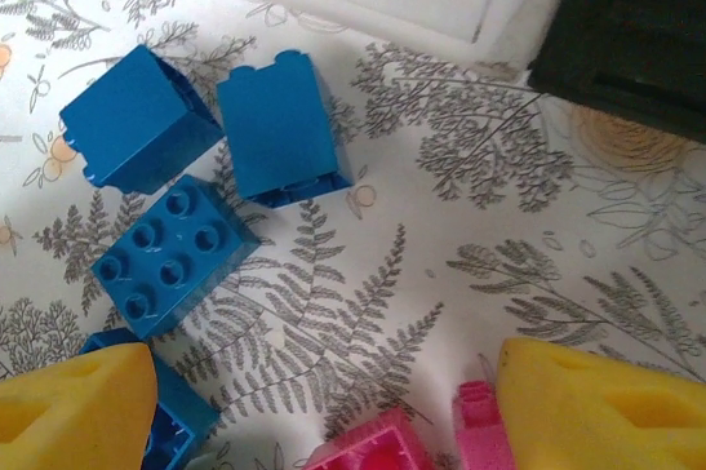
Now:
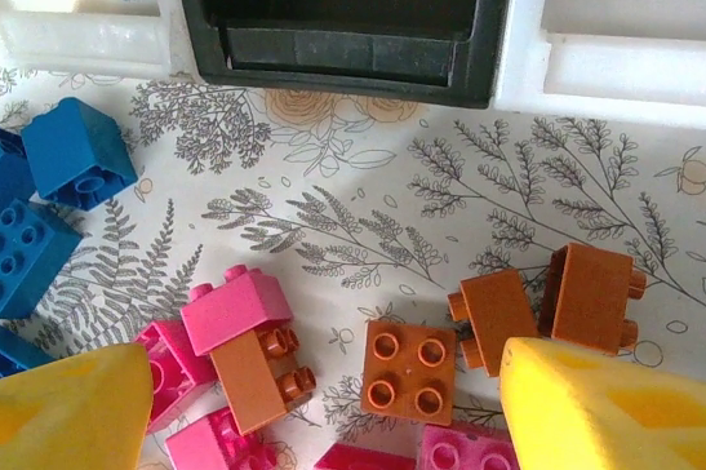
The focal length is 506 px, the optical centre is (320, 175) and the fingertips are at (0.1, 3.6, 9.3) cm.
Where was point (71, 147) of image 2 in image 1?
[297, 134]
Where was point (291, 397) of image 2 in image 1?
out of view
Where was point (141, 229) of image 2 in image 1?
[351, 256]
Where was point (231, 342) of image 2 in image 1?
out of view
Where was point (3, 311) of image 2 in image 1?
[152, 329]
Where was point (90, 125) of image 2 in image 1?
[325, 104]
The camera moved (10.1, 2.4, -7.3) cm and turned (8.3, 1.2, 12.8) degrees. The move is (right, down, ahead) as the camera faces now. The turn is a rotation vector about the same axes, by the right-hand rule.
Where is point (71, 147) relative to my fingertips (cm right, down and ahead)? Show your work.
Match in image 1: (297, 134)
Lens distortion: small
Without the rotation = (297, 134) rotated by (-8.3, -1.2, -12.8) degrees = (286, 214)
Shift in x = 286 - 71 = 215 px
Pixels from centre = 286 - 320 = -34 px
Depth = (focal length · move right - pixels from centre · move ahead) / shift = (506 · 10.1 - (-34) · (-7.3)) / 215 = (5110.6 - 248.2) / 215 = 4862.4 / 215 = 22.6 cm
Right of the camera = (x - centre x) · depth / focal length = (71 - 320) · 22.6 / 506 = -11.1 cm
Down from the camera = (y - centre y) · depth / focal length = (147 - 175) · 22.6 / 506 = -1.3 cm
From the fingertips = (right, down, depth) - fingertips = (-11.1, -1.3, 22.6) - (0.1, 3.6, 9.3) = (-11.2, -4.9, 13.3) cm
Would the fingertips close on that exact spot? no
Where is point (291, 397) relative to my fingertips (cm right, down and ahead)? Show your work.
Match in image 1: out of view, so can't triangulate
Estimated depth ≈ 17.9 cm
Right of the camera = (x - centre x) · depth / focal length = (291 - 320) · 17.9 / 506 = -1.0 cm
Down from the camera = (y - centre y) · depth / focal length = (397 - 175) · 17.9 / 506 = 7.9 cm
From the fingertips = (right, down, depth) - fingertips = (-1.0, 7.9, 17.9) - (0.1, 3.6, 9.3) = (-1.1, 4.3, 8.6) cm
Would the fingertips close on that exact spot? no
